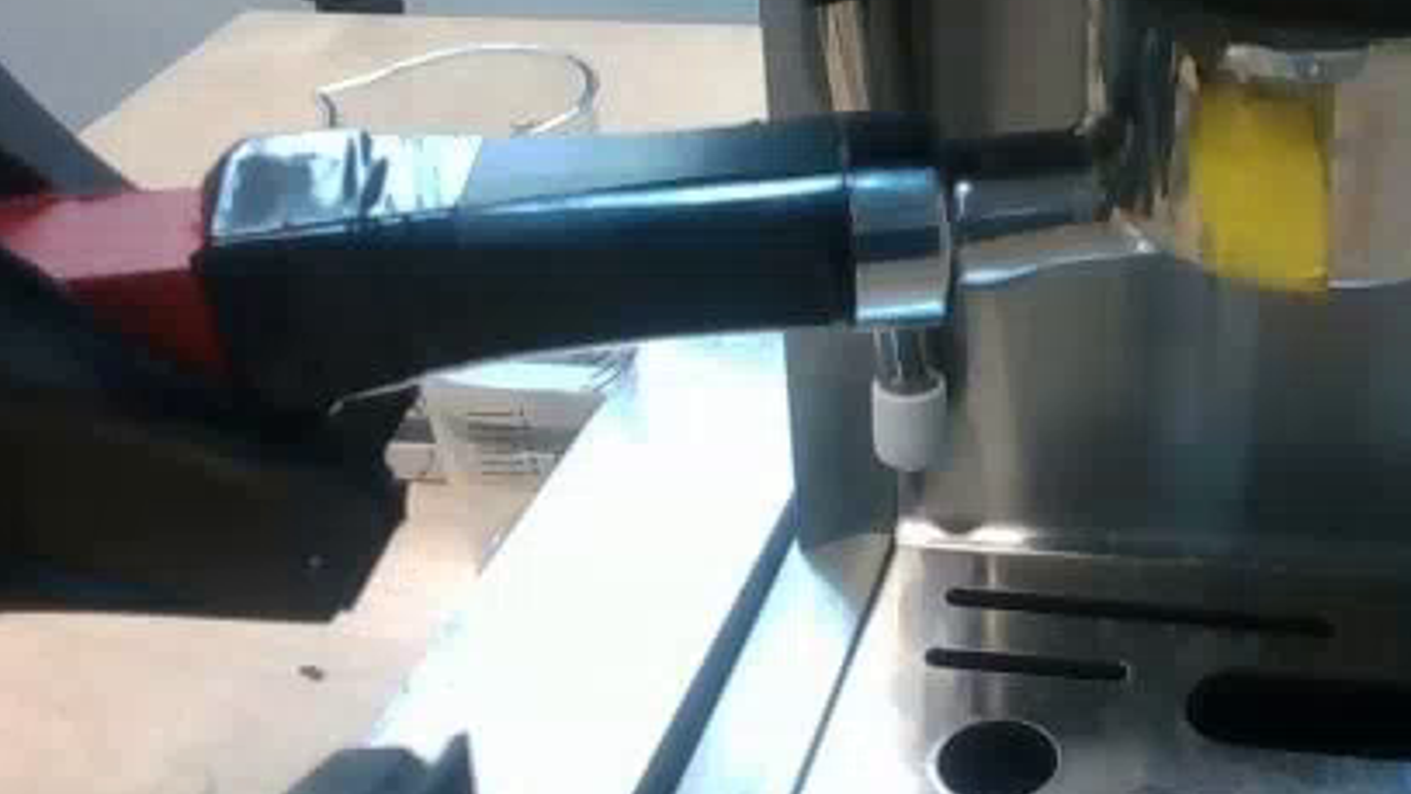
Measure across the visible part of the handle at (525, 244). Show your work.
True size ≈ 8.1 cm
Endpoints: (204, 284), (937, 193)
Apparent size = sqrt((937 - 204)^2 + (284 - 193)^2) = 739 px
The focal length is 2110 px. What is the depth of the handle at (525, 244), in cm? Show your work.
Depth = focal length * true size / apparent size = 2110 * 8.1 / 739 = 23.1 cm
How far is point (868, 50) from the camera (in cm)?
32.6
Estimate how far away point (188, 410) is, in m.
0.232
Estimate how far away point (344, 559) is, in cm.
24.6
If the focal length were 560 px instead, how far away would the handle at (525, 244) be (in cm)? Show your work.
Depth = focal length * true size / apparent size = 560 * 8.1 / 739 = 6.1 cm
